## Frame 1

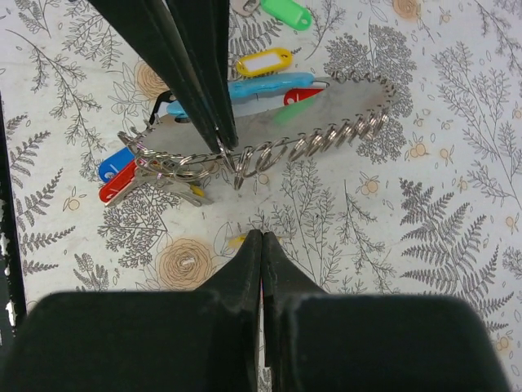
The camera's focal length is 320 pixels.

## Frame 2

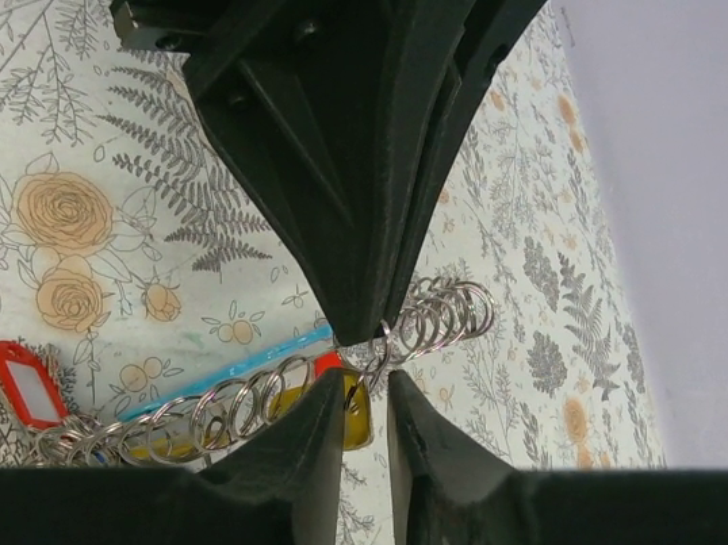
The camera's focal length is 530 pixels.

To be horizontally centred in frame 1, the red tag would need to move right.
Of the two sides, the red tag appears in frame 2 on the left.
